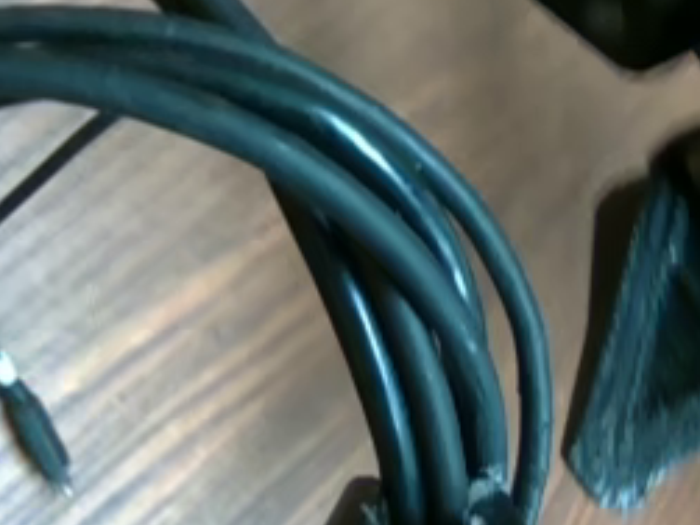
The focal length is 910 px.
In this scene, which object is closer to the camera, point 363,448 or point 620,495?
point 620,495

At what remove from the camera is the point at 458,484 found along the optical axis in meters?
0.089

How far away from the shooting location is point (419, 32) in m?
0.349

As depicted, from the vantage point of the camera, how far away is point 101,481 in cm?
26.6

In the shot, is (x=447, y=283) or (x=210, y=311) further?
(x=210, y=311)

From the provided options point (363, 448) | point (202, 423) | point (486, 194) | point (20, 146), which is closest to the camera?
point (20, 146)

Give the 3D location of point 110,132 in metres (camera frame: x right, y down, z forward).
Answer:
(-0.070, -0.039, 0.275)

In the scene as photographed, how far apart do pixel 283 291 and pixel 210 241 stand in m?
0.030

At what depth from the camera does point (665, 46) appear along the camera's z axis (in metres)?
0.188

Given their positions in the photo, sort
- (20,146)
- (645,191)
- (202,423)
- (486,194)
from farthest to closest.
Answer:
(486,194) > (202,423) > (20,146) > (645,191)

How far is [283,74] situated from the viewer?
87 millimetres

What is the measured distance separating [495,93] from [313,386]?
0.147 meters

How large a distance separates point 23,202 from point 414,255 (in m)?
0.199

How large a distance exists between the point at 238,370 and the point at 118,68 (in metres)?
0.218

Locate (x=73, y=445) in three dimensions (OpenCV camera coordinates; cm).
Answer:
(-7.5, 5.0, 26.2)

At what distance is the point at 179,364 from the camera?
282 millimetres

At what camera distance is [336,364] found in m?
0.315

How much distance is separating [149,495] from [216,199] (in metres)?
0.091

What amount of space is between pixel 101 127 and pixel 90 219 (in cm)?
2.8

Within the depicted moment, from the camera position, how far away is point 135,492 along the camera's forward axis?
271 millimetres

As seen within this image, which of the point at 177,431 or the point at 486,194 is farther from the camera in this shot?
the point at 486,194

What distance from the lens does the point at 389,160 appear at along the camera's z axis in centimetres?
8.8

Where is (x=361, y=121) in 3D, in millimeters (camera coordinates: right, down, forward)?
(1, -14, 88)
